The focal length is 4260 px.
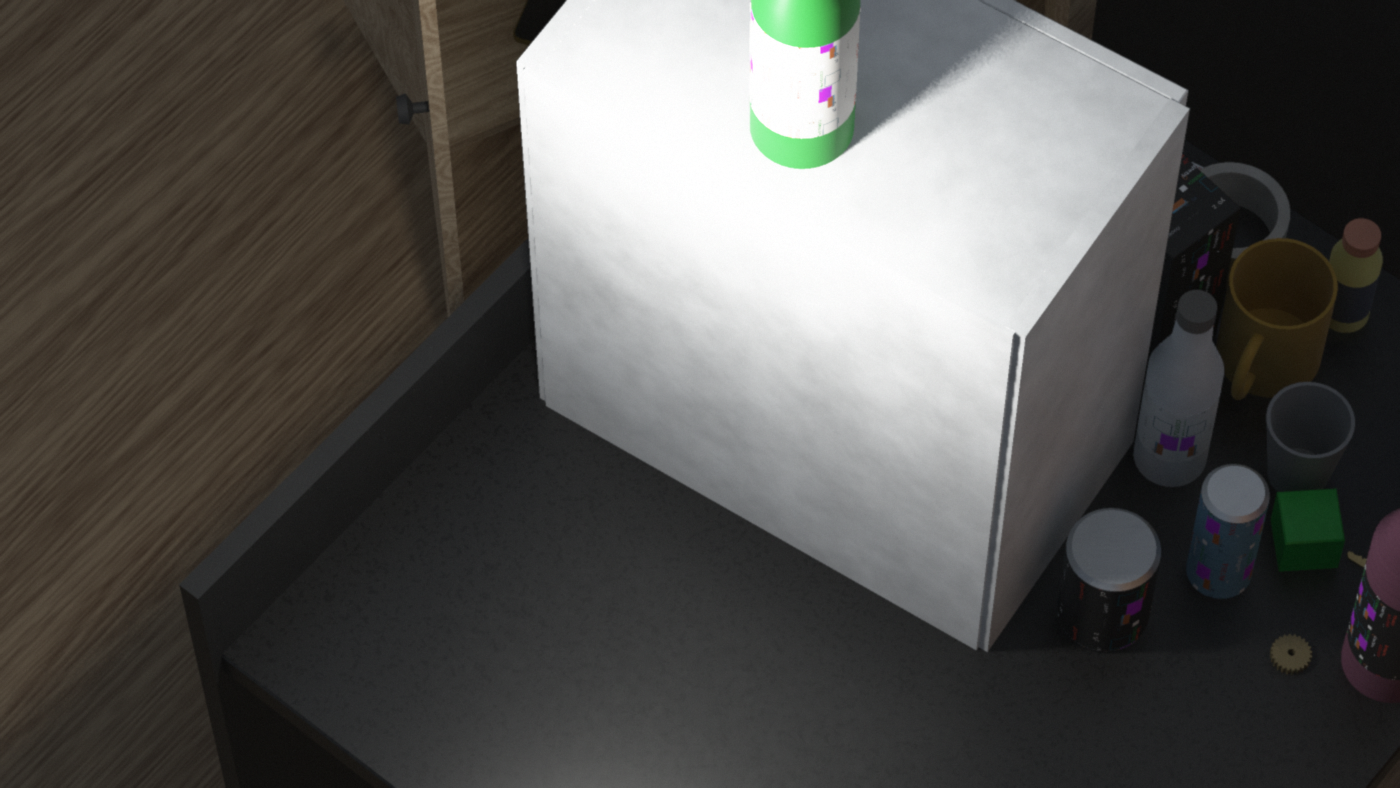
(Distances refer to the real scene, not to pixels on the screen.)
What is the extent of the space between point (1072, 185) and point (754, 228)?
0.232 m

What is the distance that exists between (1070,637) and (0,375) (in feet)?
4.501

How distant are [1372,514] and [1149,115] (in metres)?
0.533

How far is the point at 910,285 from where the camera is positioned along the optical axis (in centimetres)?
301.9

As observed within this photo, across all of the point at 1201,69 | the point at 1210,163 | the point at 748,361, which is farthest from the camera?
the point at 1201,69

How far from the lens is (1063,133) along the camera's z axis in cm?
307.6

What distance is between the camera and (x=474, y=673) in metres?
3.394

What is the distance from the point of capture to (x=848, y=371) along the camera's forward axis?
3170mm

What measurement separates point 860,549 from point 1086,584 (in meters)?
0.188

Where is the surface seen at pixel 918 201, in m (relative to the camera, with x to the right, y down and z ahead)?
(0.156, -0.138, 3.047)

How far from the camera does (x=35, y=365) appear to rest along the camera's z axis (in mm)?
4319

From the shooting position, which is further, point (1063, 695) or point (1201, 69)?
point (1201, 69)

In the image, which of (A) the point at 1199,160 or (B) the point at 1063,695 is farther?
(A) the point at 1199,160

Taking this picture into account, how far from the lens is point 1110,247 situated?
3.083 m

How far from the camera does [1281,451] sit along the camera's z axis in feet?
11.171

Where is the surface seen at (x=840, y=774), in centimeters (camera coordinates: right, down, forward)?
(11.0, 29.9, 334.7)

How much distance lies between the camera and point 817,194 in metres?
3.050
